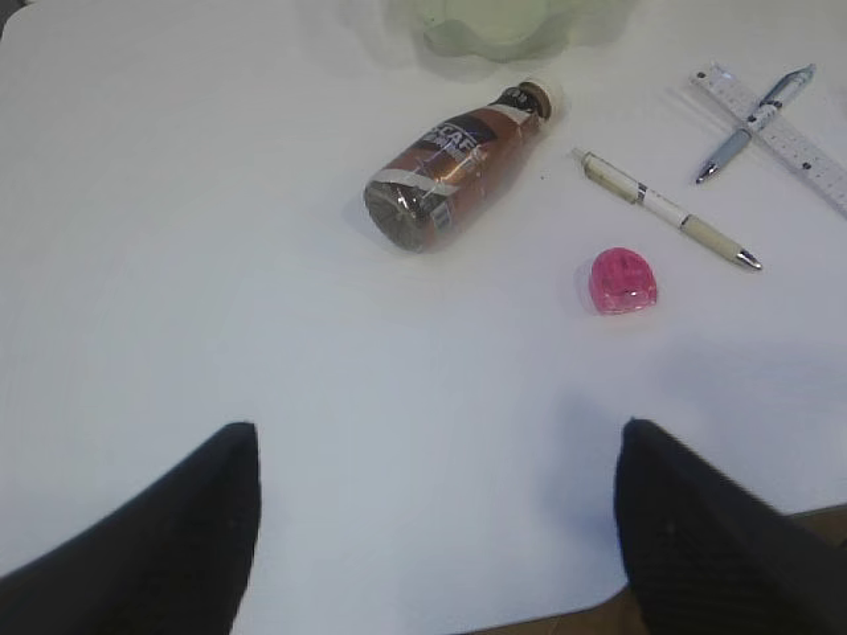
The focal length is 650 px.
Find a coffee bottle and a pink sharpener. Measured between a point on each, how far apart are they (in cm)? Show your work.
Coffee bottle: at (450, 162), depth ≈ 41.4 cm
Pink sharpener: at (622, 278), depth ≈ 40.6 cm
Offset across the image ≈ 13.0 cm
Depth offset = 41.4 − 40.6 = 0.8 cm
Straight-line distance = √(offset across the image² + depth offset²) = √(13.0² + 0.8²) = 13.0 cm
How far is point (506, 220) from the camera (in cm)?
45.6
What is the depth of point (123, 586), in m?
0.07
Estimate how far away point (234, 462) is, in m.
0.10
